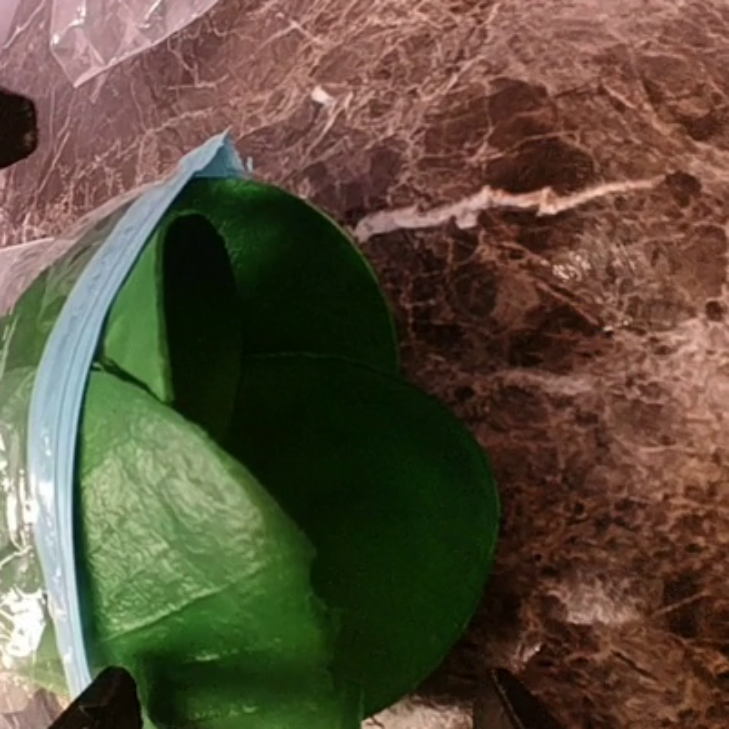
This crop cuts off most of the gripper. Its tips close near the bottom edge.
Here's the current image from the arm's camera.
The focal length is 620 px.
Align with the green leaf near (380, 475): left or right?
Right
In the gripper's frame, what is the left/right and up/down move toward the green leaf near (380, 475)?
11 millimetres to the right, then 33 millimetres up
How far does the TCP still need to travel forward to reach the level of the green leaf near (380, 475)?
Around 20 millimetres
